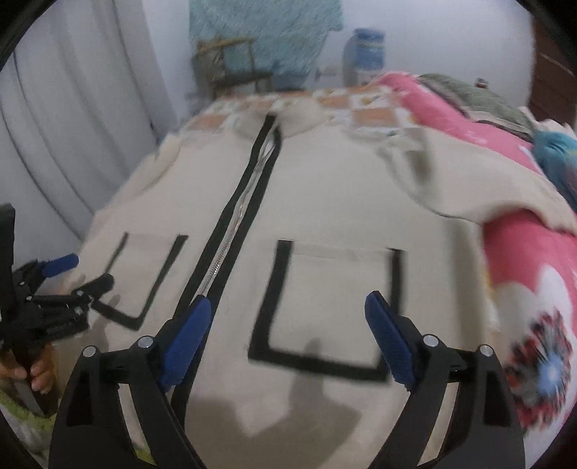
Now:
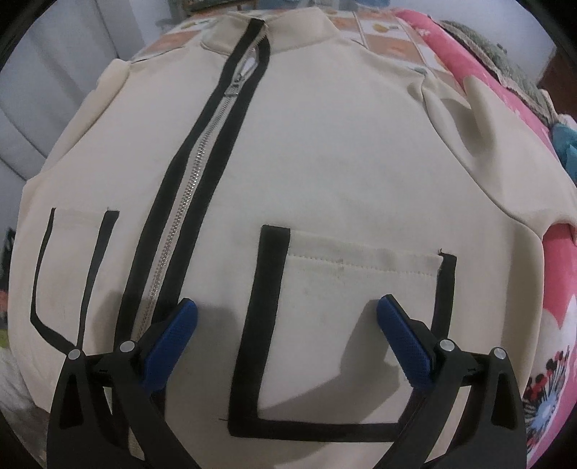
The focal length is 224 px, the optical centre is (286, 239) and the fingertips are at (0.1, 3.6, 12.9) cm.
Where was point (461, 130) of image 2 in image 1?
[414, 170]
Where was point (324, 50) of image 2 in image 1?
[317, 132]
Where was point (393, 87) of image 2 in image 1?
[365, 151]
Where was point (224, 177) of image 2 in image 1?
[255, 219]
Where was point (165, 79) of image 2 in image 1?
[212, 156]
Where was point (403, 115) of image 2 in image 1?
[368, 171]
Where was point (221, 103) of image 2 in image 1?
[252, 175]
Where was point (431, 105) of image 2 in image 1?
[393, 158]
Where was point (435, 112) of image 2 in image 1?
[395, 162]
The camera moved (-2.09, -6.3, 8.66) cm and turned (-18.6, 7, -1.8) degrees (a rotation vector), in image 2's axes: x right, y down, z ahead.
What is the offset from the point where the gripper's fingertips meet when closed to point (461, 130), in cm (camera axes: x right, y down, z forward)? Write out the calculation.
Match in image 1: (414, 170)
Lens distortion: too large to triangulate
Depth by eye ≈ 14.7 cm
Right of the camera ≈ 17.0 cm
Down from the camera ≈ -10.6 cm
Offset = (right, down, depth) - fingertips = (17.0, -10.6, 14.7) - (0.1, 3.6, 12.9) = (16.9, -14.2, 1.8) cm
Is that point where the fingertips would close? no
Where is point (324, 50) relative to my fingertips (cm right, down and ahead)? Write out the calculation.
Match in image 1: (317, 132)
Lens distortion: too large to triangulate
Depth by eye ≈ 18.1 cm
Right of the camera ≈ 4.2 cm
Down from the camera ≈ -21.3 cm
Offset = (right, down, depth) - fingertips = (4.2, -21.3, 18.1) - (0.1, 3.6, 12.9) = (4.1, -24.9, 5.2) cm
Is that point where the fingertips would close? no
